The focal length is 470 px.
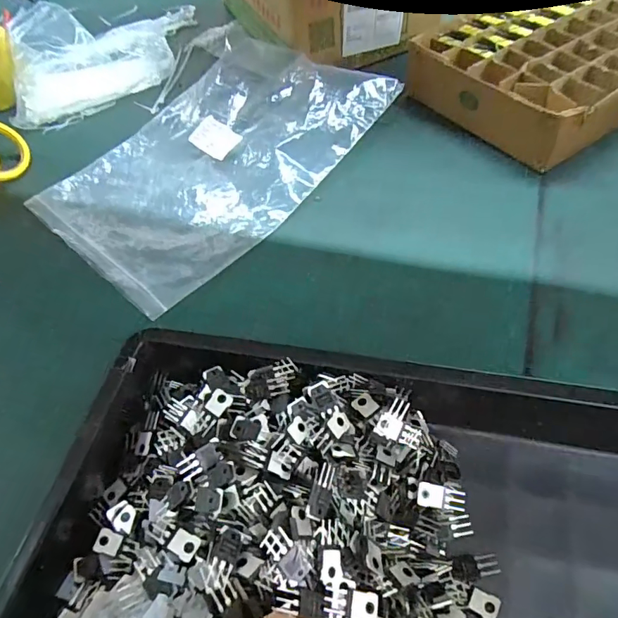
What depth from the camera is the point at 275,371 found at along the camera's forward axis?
353 mm

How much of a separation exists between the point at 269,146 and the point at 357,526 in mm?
479

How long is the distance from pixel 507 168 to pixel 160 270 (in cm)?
42.7

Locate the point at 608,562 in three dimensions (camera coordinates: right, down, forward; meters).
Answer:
(0.206, 0.174, 0.322)

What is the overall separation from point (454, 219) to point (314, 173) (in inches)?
7.04

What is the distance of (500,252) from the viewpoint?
0.513m

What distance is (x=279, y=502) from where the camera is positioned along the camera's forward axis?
30.5cm

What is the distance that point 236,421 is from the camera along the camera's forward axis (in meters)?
0.334

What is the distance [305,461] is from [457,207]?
376 mm

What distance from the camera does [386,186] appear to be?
1.900 ft

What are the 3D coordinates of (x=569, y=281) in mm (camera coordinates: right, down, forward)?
(259, -27, 466)

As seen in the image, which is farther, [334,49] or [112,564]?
[334,49]

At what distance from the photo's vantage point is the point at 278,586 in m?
0.275

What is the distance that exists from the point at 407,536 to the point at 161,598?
0.164m

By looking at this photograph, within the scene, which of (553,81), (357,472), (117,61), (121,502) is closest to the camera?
(357,472)

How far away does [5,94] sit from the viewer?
796 mm

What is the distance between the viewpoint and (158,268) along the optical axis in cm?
52.5

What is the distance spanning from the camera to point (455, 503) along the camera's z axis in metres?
0.344

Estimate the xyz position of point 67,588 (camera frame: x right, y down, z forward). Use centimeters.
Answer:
(-16.5, 19.1, 32.0)

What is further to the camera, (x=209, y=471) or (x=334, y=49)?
(x=334, y=49)

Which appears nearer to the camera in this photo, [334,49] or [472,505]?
[472,505]

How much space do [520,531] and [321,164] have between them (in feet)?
1.462

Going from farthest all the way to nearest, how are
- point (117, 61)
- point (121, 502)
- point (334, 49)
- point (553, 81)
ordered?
point (117, 61) → point (334, 49) → point (553, 81) → point (121, 502)
